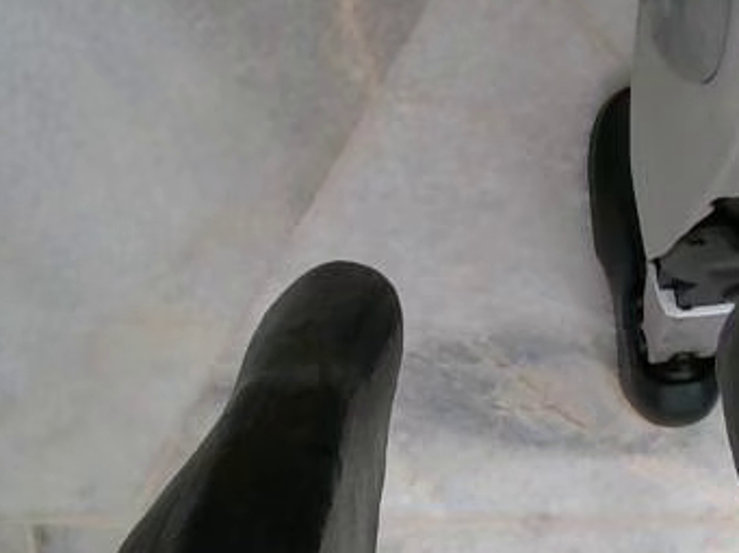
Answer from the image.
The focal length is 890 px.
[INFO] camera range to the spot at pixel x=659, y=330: 44.3 cm.
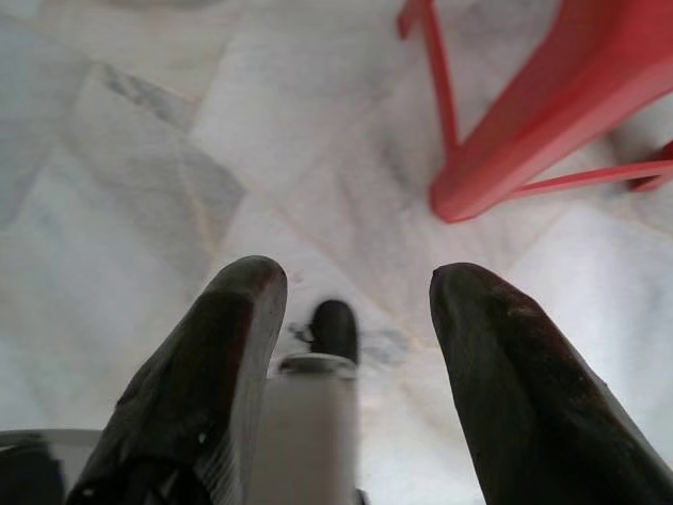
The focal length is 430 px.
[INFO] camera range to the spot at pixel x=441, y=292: 9.7 cm.
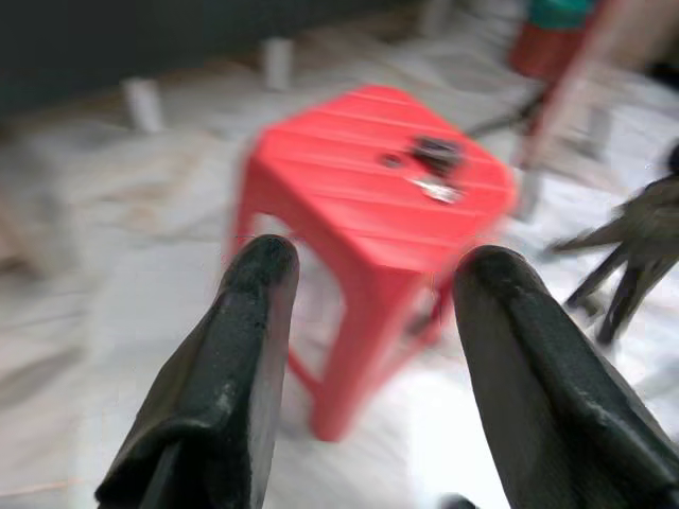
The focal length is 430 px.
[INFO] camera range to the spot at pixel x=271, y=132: 53.3 cm.
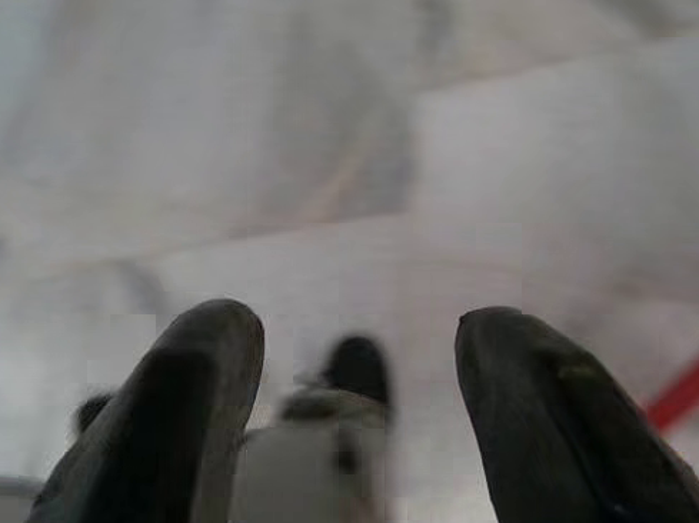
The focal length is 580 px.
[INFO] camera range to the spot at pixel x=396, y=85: 64.5 cm.
